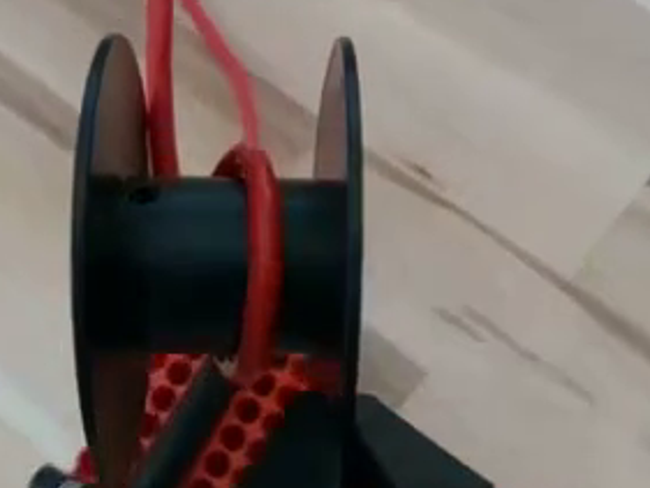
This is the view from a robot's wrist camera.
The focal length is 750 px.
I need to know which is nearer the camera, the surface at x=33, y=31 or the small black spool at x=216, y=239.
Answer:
small black spool at x=216, y=239
